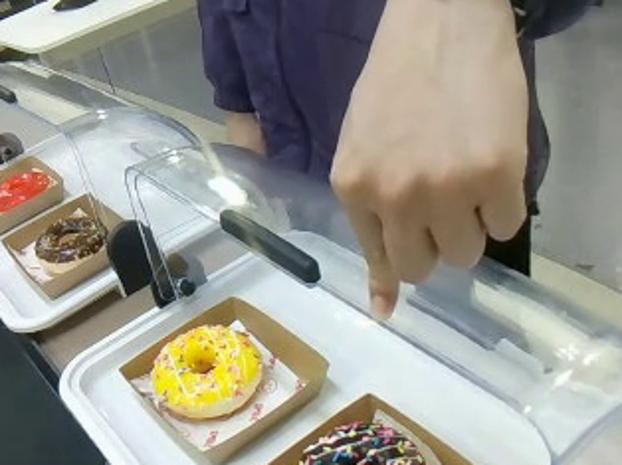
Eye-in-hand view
Pushing the yellow donut from its right side in the image, would it travel toward the middle or the edge of the photo?
the edge

Suppose the image is mirrored so that its left and right trade places. Is the yellow donut then on the right or left side?
right

